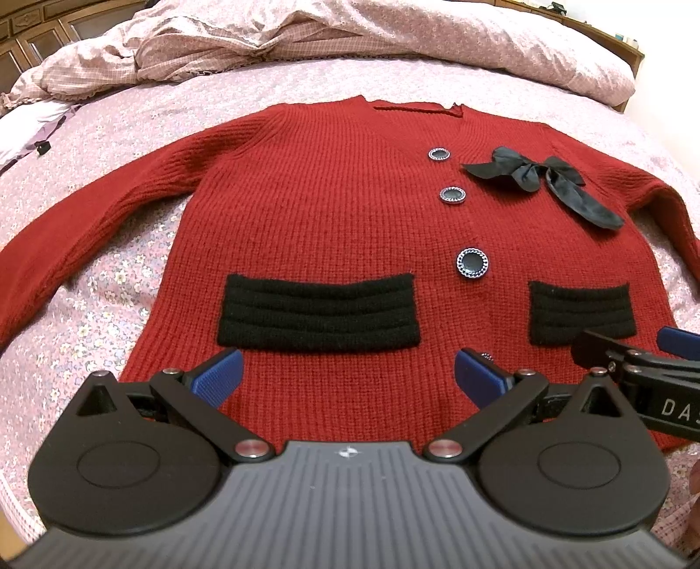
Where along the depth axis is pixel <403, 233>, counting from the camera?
222 mm
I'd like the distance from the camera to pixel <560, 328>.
194 mm
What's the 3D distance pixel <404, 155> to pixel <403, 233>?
118 mm
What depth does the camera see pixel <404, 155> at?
300 mm
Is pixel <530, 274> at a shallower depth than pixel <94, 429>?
No
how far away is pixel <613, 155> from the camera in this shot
381 mm
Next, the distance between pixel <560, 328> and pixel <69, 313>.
352 mm
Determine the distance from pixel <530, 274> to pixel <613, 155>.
399 mm
